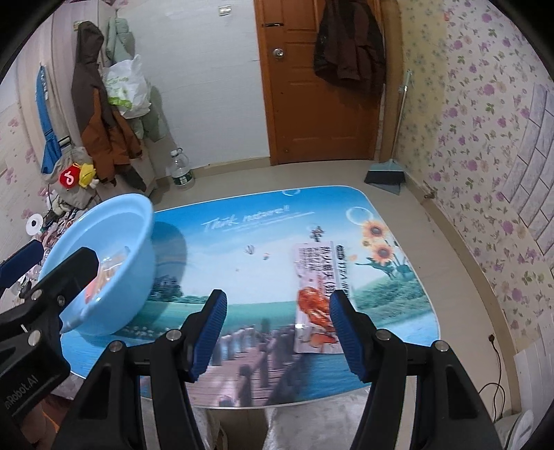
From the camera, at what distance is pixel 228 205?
1.303 ft

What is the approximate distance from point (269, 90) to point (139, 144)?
3.024 feet

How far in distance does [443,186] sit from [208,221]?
4.286 ft

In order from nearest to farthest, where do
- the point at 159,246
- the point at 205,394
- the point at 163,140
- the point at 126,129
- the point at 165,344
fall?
the point at 165,344 < the point at 205,394 < the point at 159,246 < the point at 126,129 < the point at 163,140

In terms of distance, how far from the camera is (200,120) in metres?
1.315

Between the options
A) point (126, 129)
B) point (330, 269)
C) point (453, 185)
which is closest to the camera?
point (330, 269)

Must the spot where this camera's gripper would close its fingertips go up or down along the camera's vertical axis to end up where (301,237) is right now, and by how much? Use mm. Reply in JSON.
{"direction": "up", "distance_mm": 36}

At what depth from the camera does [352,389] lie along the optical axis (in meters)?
0.161

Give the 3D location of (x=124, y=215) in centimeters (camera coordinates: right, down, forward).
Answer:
(-26.3, -3.8, 29.4)

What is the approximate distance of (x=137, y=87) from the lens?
716 millimetres

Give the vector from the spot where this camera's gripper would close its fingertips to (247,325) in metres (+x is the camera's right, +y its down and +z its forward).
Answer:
(-0.036, 0.064, 0.096)

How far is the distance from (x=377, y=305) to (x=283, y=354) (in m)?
0.126

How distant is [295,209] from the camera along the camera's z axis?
372 mm

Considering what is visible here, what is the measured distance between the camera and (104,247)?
30.1 cm

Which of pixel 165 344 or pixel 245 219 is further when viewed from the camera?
pixel 245 219

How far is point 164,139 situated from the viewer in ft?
4.452

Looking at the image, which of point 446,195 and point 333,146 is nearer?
point 446,195

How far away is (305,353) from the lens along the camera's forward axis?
197 mm

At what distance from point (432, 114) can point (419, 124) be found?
0.154m

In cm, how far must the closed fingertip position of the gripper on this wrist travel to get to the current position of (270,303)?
12.3

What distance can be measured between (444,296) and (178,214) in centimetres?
110.2

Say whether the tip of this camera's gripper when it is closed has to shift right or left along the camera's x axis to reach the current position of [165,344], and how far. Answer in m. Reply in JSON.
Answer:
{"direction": "left", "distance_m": 0.044}

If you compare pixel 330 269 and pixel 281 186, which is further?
pixel 281 186

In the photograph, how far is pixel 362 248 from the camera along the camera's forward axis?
0.296 m

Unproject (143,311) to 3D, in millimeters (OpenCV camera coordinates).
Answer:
(-188, 103, 240)

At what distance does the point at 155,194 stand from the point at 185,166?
1.193ft

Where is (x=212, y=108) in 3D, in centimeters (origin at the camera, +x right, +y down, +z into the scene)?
(-46.8, -92.5, 126.4)
